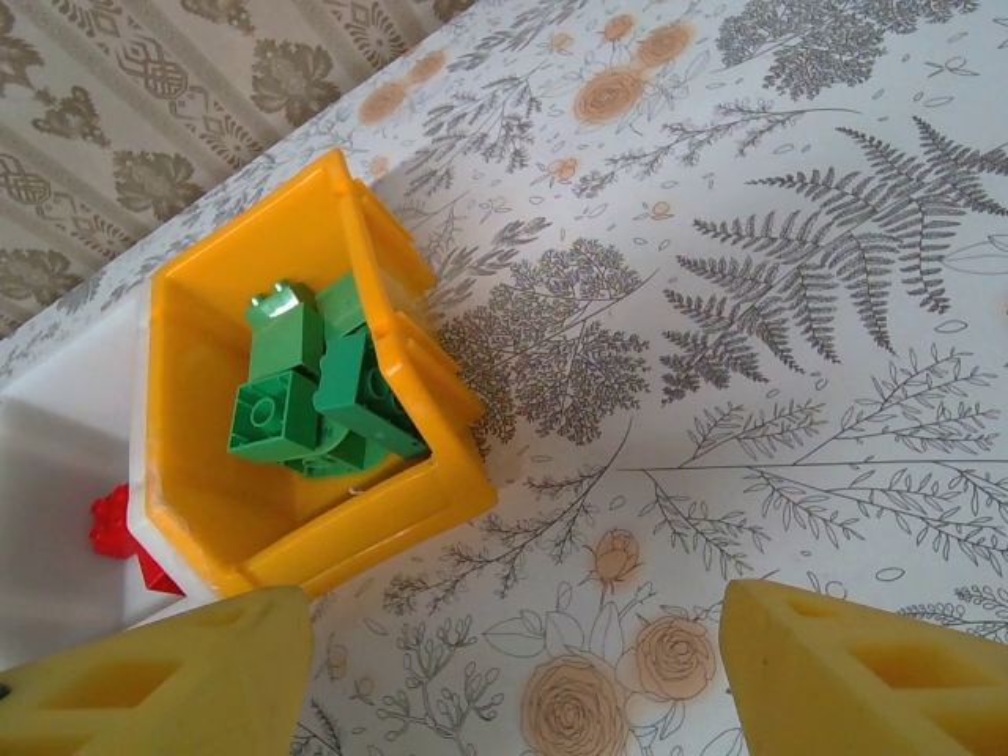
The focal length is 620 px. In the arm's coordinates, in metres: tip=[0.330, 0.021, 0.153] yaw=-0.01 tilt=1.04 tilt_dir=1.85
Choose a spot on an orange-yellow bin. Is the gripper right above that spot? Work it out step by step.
Orange-yellow bin: pixel (249, 523)
Going straight down, the gripper lands at: (703, 676)
Gap right in the picture ≈ -0.176 m
Gap up in the picture ≈ 0.066 m
Picture right, in the arm's axes = (cos(yaw), sin(yaw)) = (cos(-0.01), sin(-0.01)) = (1.000, -0.010)
Picture up, in the arm's axes = (-sin(yaw), cos(yaw)) = (0.010, 1.000)
Move = gap right * picture right + gap up * picture up = -0.176 * (1.000, -0.010) + 0.066 * (0.010, 1.000) = (-0.175, 0.068) m
Target = tip + move = (0.330, 0.021) + (-0.175, 0.068) = (0.155, 0.089) m
Length of the move = sqrt((-0.175)^2 + 0.068^2) = 0.188 m
Lined up (within 0.02 m)? 0.188 >= 0.02, so no
